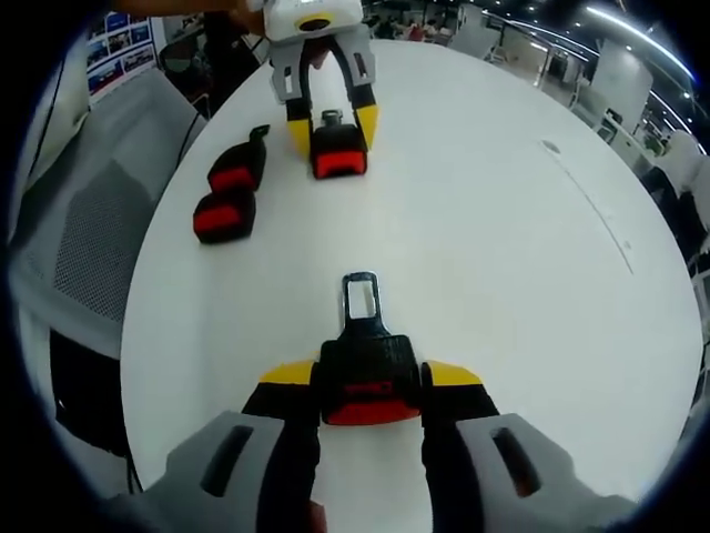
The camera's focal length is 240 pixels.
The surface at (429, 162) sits 9.5 in from the camera.
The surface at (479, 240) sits 7.2 in from the camera.
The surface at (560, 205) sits 8.8 in from the camera.
